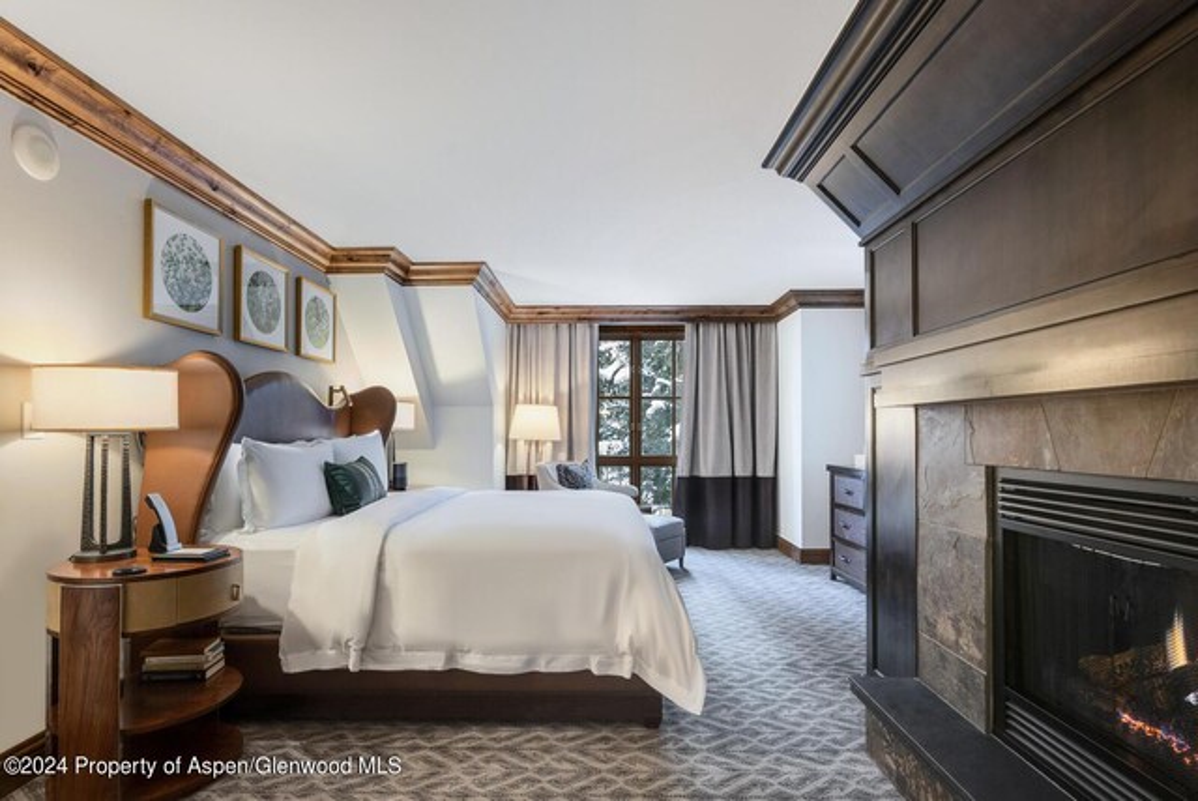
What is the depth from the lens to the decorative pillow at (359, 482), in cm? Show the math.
Edge pixels: (326, 490), (381, 477)
Actual size across the line of sight ≈ 29.0 cm
Size in the image = √((381 − 326)² + (490 − 477)²) = 57 px
Focal length ≈ 660 px
Distance = focal length × actual size ÷ size in the image = 660 × 29.0 ÷ 57 = 335.8 cm
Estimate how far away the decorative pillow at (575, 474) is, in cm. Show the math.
Edge pixels: (556, 476), (594, 476)
Actual size across the line of sight ≈ 31.4 cm
Size in the image = 594 − 556 = 38 px
Distance = focal length × actual size ÷ size in the image = 660 × 31.4 ÷ 38 = 545.4 cm
